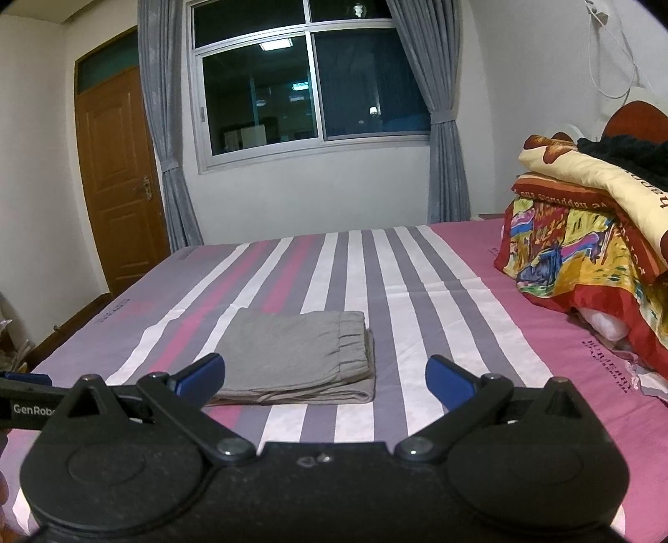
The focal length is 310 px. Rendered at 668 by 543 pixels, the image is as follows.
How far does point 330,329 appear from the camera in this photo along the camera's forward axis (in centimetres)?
55.7

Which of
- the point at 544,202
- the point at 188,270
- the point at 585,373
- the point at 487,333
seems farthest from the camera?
the point at 188,270

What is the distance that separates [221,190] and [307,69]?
1.047m

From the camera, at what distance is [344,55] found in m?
1.702

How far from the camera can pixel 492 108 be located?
1.702m

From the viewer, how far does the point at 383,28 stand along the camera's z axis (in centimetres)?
160.2

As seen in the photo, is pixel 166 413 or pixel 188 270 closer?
pixel 166 413

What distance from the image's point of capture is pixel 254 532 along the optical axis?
0.115 ft

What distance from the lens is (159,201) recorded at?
2036mm

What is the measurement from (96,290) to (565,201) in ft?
10.571

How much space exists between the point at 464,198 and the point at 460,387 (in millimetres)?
2118

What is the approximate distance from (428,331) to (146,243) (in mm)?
2329

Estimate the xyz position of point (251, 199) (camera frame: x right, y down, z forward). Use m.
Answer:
(-0.556, -0.594, 2.067)

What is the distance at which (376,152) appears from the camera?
1.935 m

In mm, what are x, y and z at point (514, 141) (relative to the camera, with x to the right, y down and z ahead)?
(1147, -891, 1545)

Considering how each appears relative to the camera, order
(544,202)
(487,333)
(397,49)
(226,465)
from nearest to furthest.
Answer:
(226,465) < (487,333) < (544,202) < (397,49)

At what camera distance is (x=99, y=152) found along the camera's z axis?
1.847 m

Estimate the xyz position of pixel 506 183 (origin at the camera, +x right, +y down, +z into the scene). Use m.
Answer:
(1.189, -0.681, 1.796)

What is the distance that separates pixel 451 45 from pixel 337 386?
2.200 metres

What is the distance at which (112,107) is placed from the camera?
1.706 metres

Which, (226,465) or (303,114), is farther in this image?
(303,114)

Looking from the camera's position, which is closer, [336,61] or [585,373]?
[585,373]

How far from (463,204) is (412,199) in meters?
0.359
